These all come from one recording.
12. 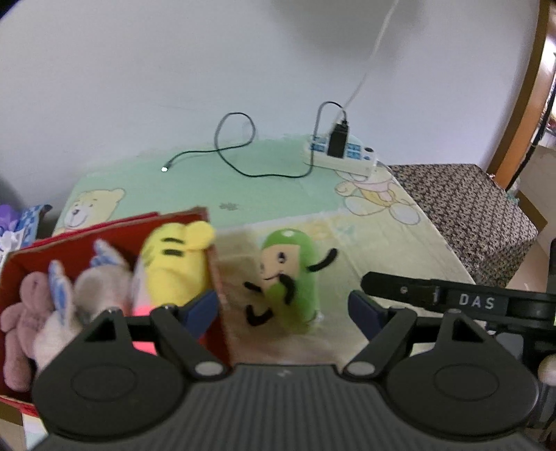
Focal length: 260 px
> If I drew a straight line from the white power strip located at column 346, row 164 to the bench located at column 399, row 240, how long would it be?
Just about 21.1 centimeters.
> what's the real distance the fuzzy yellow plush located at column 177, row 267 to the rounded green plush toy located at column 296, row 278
14.2 centimeters or so.
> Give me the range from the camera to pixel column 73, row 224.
Depth: 39.4 centimeters.
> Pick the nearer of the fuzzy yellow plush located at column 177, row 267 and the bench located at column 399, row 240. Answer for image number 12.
The fuzzy yellow plush is closer.
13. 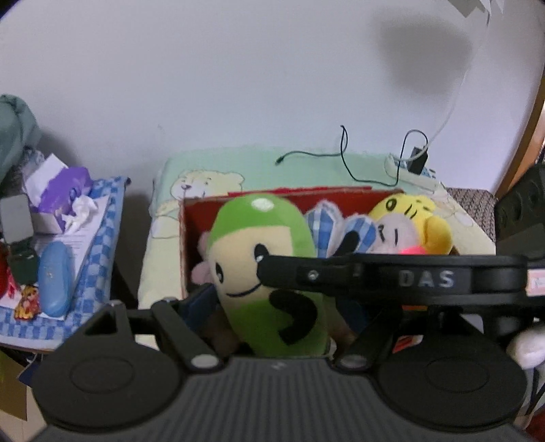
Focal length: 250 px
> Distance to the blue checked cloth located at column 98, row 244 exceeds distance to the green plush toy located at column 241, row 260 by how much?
The gap is 20.3 centimeters.
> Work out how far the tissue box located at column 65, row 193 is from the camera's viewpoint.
Looks like 35.4 centimeters.
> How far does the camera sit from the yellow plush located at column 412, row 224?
It's 25.5 centimeters away.
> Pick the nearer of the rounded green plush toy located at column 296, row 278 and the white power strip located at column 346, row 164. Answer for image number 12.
The rounded green plush toy.
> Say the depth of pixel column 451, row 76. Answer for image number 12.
61.4 centimeters.
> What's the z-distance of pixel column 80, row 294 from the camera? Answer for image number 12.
Approximately 18.5 centimeters.
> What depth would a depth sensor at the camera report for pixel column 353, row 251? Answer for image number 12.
About 40.8 centimeters from the camera.
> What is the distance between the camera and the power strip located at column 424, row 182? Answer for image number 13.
Looks like 63.1 centimeters.
